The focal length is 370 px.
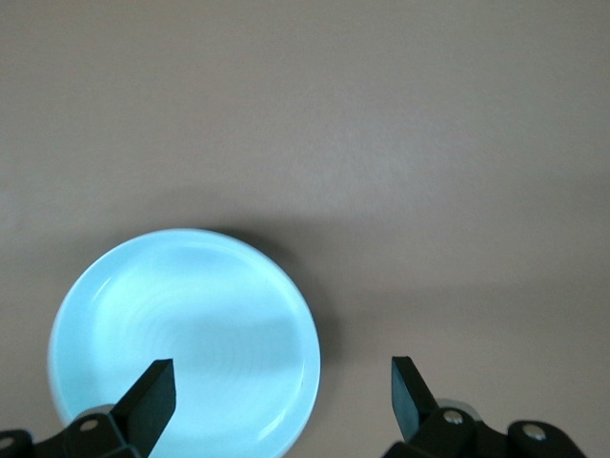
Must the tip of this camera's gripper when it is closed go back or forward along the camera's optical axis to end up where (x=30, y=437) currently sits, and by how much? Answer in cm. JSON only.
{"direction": "back", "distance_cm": 6.2}

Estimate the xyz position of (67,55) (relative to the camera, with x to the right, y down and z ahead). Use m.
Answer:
(-0.165, -0.120, 0.250)

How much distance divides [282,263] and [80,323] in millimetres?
150

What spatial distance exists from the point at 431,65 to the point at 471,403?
246mm

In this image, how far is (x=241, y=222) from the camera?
0.261m

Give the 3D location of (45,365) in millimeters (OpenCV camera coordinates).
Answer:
(-190, 98, 265)

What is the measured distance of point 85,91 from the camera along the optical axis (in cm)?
25.2

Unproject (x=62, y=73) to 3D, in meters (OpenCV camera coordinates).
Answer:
(-0.168, -0.108, 0.251)

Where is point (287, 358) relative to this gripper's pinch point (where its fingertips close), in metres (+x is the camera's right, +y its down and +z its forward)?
(-0.004, 0.032, 0.100)

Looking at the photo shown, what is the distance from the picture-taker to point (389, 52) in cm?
25.3

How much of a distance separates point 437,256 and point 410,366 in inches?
5.57

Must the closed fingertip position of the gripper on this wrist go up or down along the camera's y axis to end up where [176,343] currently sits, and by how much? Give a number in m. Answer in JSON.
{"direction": "down", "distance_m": 0.021}

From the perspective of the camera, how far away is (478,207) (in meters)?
0.261

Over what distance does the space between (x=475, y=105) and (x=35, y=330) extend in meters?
0.351

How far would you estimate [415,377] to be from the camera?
0.128 metres

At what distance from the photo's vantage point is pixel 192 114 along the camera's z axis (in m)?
0.254

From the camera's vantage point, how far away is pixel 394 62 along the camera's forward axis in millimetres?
254

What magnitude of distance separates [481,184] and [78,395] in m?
0.326

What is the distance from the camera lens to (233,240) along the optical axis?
0.816 feet

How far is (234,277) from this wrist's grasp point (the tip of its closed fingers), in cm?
10.8

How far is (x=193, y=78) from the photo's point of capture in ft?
0.829

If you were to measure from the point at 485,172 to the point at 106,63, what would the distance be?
27.4 centimetres
